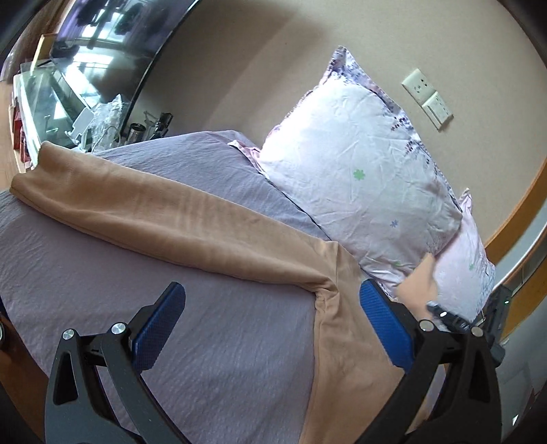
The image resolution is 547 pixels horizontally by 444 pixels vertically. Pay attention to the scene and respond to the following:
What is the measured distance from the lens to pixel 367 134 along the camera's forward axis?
0.351 m

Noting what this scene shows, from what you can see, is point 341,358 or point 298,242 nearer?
point 341,358

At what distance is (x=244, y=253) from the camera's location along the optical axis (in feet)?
0.679

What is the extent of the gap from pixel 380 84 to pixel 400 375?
1.157m

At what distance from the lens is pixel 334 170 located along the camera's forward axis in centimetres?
36.1

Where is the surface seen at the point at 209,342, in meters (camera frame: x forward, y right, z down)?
(0.133, -0.047, 0.089)

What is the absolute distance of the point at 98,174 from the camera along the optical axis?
0.144m

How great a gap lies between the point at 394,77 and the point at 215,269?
1.178m

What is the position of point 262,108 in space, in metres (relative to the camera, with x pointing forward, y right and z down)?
(0.986, -0.055, -0.595)

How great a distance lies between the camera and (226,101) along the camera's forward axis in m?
1.026

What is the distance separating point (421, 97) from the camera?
73.5 cm

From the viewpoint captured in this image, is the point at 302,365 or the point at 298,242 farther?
the point at 298,242

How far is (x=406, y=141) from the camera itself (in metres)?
0.356

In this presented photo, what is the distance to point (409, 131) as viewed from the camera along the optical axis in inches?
14.37

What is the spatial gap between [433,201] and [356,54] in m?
0.918

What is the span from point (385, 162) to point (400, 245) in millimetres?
188

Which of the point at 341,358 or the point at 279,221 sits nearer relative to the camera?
the point at 341,358

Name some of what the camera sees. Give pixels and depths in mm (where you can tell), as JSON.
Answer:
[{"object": "lilac bed sheet", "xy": [212, 342], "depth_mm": 135}, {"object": "socket plate", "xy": [427, 99], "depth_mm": 724}, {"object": "cluttered glass stand", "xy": [68, 102]}, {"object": "TV", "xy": [113, 38]}]
